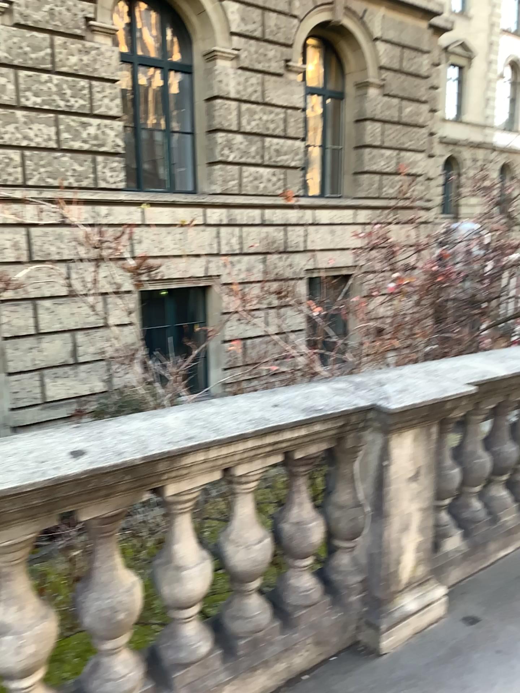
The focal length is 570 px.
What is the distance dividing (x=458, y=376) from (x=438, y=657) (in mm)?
1116

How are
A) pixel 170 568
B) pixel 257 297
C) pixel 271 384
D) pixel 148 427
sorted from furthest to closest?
pixel 257 297
pixel 271 384
pixel 170 568
pixel 148 427

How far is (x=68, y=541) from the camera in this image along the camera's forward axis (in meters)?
2.19

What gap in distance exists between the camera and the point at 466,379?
2355 mm

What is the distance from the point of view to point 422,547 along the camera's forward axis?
8.00 feet

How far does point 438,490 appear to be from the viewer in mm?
2773

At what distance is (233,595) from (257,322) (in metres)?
1.59

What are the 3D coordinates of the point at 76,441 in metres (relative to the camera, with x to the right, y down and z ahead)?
(-0.49, 0.27, 1.52)

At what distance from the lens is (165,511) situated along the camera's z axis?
184 centimetres

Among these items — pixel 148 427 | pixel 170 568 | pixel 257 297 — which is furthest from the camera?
pixel 257 297

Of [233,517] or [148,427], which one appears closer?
[148,427]

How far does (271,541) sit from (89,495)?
0.84m

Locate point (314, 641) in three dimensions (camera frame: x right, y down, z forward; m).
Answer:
(0.21, 1.15, 2.17)

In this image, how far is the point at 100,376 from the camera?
2.70 meters

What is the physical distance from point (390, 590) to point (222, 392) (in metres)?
1.05

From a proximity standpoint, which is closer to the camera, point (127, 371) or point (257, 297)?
point (127, 371)

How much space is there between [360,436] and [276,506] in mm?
418

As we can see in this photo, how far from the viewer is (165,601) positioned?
1.83 metres

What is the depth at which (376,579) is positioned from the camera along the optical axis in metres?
2.29

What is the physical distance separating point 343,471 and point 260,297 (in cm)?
129

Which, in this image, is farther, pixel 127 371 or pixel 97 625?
pixel 127 371

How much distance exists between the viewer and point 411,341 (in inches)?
112

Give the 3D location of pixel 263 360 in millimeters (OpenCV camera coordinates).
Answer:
(19, 107, 2904)
